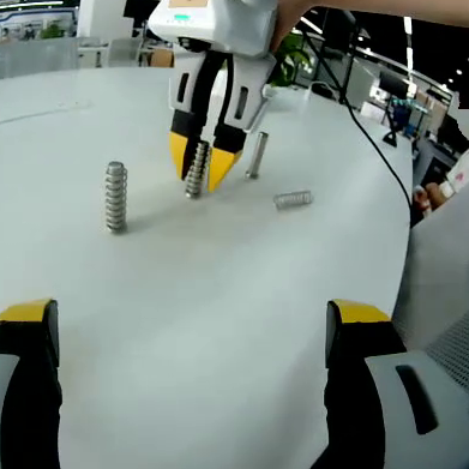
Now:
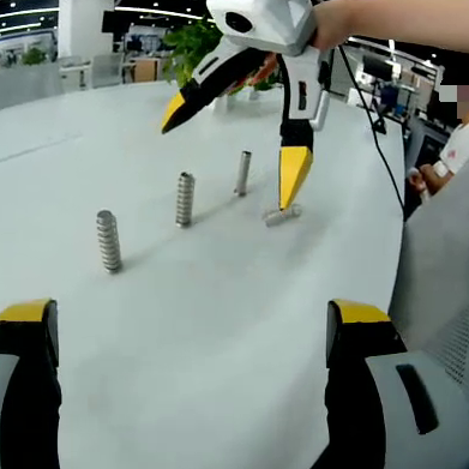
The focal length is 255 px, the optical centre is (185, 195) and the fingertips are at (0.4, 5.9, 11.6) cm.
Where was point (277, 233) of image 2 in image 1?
[287, 216]
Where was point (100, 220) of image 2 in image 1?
[110, 169]
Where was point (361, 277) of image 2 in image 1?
[368, 273]
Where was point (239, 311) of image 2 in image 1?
[245, 287]
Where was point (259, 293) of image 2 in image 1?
[267, 272]
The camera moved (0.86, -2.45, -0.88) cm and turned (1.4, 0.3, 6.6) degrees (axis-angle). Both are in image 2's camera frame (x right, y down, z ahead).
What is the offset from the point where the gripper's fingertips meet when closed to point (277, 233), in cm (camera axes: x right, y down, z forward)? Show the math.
Same point in image 1: (287, 216)
Lens distortion: small
Corrected for the turn = (287, 216) rotated by (-1.4, -0.3, -6.6) degrees = (288, 210)
Parallax in y = 210 - 233 = -23 px
Pixels from centre = 210 - 195 = 15 px
Depth = (focal length * move down - pixels from centre * move ahead) / parallax = (255 * (-2.45) - 15 * (-0.88)) / (-23) = (-624.75 - (-13.2)) / (-23) = -611.55 / (-23) = 26.6 cm
Right of the camera: about 10.1 cm
Down from the camera: about 4.2 cm
Offset = (right, down, depth) - fingertips = (10.1, 4.2, 26.6) - (0.4, 5.9, 11.6) = (9.7, -1.7, 15.0) cm
Between the fingers? no
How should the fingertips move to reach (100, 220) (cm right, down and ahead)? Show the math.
Same point in image 1: (110, 169)
Lens distortion: small
Corrected for the turn = (110, 169) rotated by (-1.4, -0.3, -6.6) degrees = (107, 184)
Parallax in y = 184 - 220 = -36 px
Pixels from centre = 184 - 195 = -11 px
Depth = (focal length * move down - pixels from centre * move ahead) / parallax = (255 * (-2.45) - (-11) * (-0.88)) / (-36) = (-624.75 - 9.68) / (-36) = -634.43 / (-36) = 17.6 cm
Right of the camera: about -6.2 cm
Down from the camera: about 1.8 cm
Offset = (right, down, depth) - fingertips = (-6.2, 1.8, 17.6) - (0.4, 5.9, 11.6) = (-6.6, -4.1, 6.0) cm
Between the fingers? no
